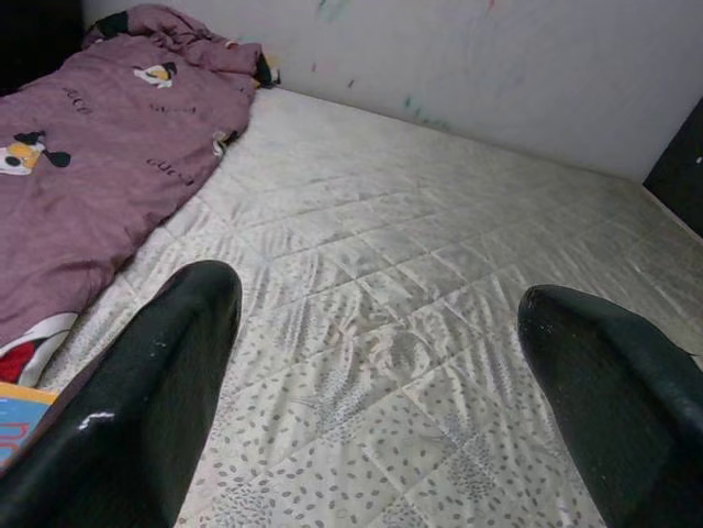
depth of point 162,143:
84 centimetres
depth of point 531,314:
10 centimetres
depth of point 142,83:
101 centimetres
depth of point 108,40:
115 centimetres
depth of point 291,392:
51 centimetres
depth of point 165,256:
64 centimetres
